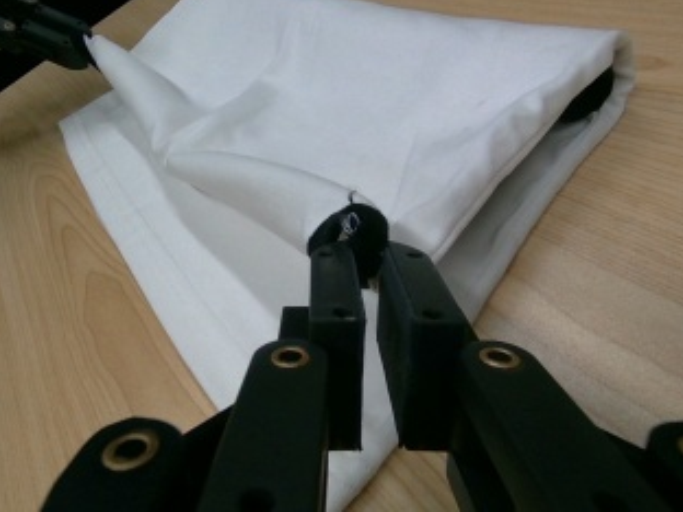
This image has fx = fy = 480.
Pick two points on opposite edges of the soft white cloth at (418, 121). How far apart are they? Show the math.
Real span ≈ 24.2 cm
Edge pixels: (109, 233), (628, 46)
Span in pixels = √((628 − 109)² + (233 − 46)²) = 552 px
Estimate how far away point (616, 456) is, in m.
0.051
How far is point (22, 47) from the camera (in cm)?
32.1
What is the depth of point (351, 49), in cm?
23.9
